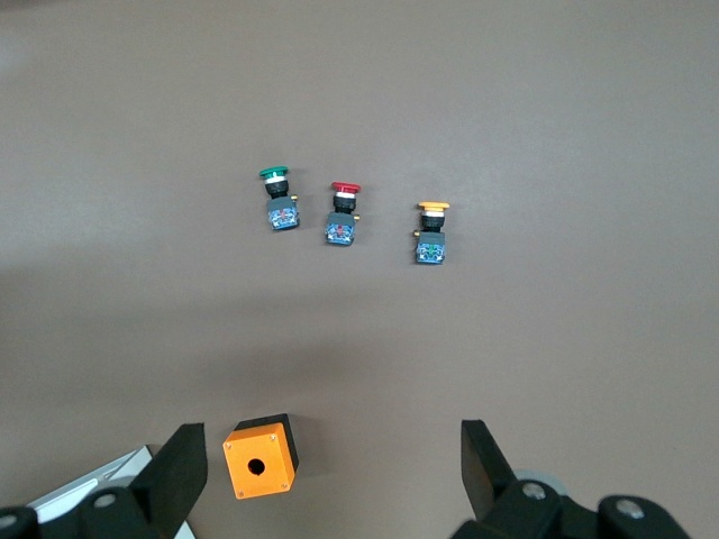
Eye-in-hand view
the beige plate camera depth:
not in frame
depth of the orange box:
547 millimeters
camera depth of the spot at (171, 201):
585 millimeters
line length the spot at (117, 345) to the spot at (200, 329):
124 millimeters
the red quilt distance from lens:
can't see any red quilt
